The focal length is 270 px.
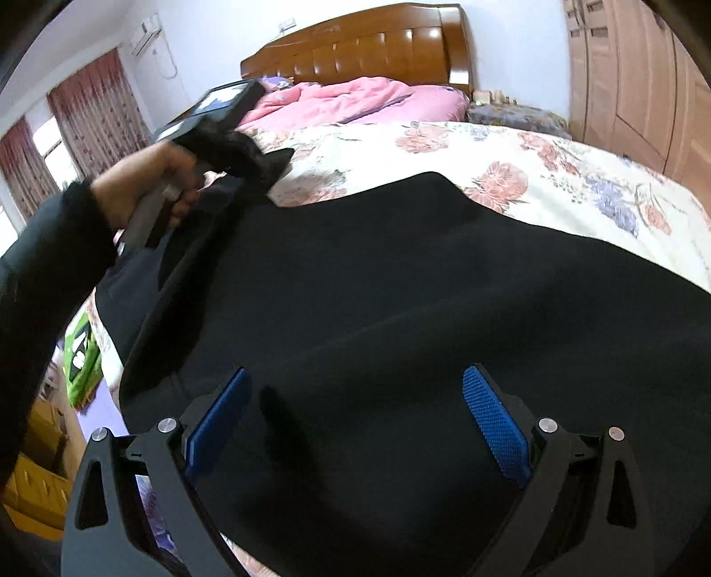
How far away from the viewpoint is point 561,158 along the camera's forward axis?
25.9 centimetres

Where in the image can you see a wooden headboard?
(356, 47)

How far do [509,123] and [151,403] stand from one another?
59.07 inches

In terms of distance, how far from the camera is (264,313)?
16.9cm

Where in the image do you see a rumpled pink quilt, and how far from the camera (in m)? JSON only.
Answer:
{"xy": [347, 100], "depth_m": 0.932}

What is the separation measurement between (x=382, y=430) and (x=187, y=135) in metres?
0.279

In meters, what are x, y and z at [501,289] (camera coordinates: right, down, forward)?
(0.079, -0.005, 0.138)

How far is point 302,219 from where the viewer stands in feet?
0.719

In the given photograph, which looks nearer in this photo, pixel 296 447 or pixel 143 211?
pixel 296 447

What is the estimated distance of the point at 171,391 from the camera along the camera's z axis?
140 mm

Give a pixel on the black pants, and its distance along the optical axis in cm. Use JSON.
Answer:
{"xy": [400, 284], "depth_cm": 16.5}

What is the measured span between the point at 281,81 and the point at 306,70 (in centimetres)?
19.4

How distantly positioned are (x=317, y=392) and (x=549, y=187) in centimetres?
29.8

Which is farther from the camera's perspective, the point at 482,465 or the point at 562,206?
the point at 562,206

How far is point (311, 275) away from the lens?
0.182 metres

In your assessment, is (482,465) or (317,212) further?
(317,212)

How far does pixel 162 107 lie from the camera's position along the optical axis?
2410 mm

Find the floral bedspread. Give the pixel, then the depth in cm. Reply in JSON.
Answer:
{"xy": [556, 178], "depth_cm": 23.6}

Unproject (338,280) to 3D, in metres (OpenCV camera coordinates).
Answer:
(-0.013, -0.011, 0.176)

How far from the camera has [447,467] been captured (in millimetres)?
97

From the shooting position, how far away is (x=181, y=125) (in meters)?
0.187
